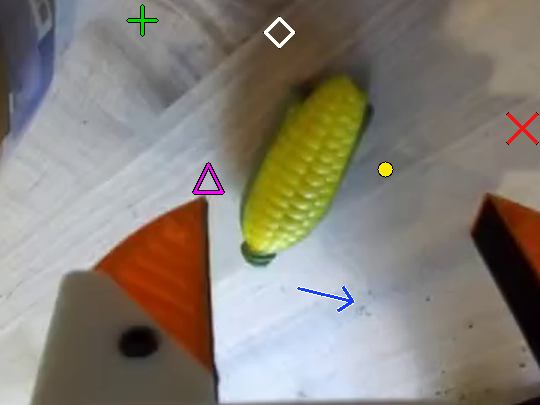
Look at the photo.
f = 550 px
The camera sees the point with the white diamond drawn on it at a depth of 225 mm.
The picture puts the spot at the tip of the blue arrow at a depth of 296 mm.
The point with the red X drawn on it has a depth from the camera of 248 mm.
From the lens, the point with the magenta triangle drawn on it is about 257 mm away.
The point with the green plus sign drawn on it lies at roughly 221 mm from the camera.
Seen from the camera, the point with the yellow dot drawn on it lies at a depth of 257 mm.
